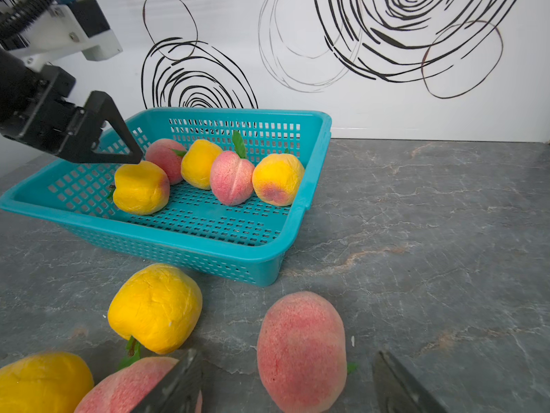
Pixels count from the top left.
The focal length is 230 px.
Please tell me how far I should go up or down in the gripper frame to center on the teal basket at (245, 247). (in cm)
2.1 cm down
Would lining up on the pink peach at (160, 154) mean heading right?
No
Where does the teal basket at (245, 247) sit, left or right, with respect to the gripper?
Left
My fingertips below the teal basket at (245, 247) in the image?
Yes
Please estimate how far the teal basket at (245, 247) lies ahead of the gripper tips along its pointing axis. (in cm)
Around 8.6 cm
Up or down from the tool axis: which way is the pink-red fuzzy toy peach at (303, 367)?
Down
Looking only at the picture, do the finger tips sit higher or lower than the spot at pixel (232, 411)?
Higher
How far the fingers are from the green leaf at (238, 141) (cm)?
Around 29.5 cm
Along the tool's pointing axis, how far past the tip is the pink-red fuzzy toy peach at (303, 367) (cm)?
Around 3.4 cm
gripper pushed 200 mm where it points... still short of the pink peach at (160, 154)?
Yes
